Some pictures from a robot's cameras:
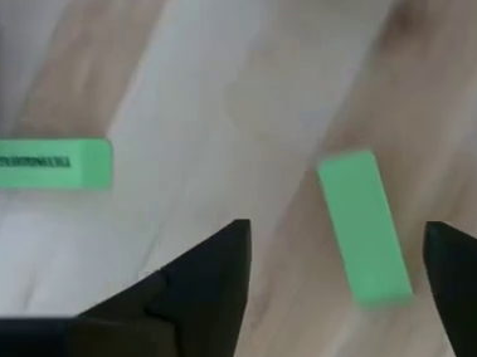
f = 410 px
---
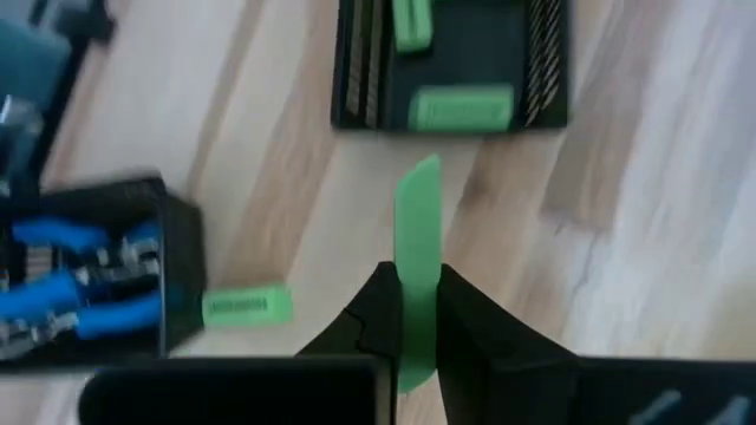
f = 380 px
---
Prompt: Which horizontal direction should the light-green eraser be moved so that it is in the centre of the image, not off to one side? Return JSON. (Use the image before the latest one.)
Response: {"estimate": "left"}

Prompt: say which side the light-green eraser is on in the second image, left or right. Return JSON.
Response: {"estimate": "left"}

